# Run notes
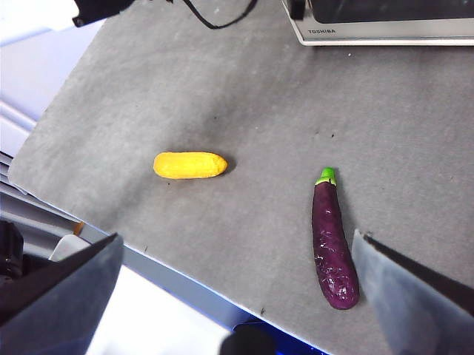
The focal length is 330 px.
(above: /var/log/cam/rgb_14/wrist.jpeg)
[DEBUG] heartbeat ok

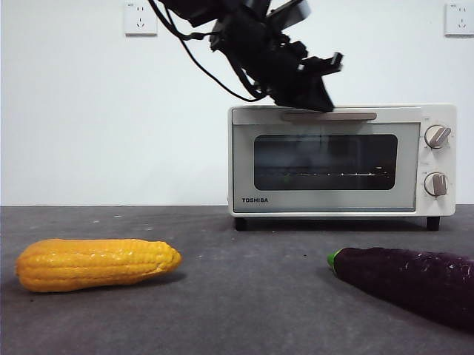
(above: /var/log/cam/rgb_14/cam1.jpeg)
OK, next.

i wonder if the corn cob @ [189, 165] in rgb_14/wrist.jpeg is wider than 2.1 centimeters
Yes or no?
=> Yes.
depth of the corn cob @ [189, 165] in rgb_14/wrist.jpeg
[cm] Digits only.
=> 50
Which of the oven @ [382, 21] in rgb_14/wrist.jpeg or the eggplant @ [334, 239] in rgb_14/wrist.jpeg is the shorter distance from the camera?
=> eggplant
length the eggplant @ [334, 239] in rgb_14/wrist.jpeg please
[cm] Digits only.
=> 15
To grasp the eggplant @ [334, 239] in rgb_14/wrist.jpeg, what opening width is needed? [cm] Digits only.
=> 4
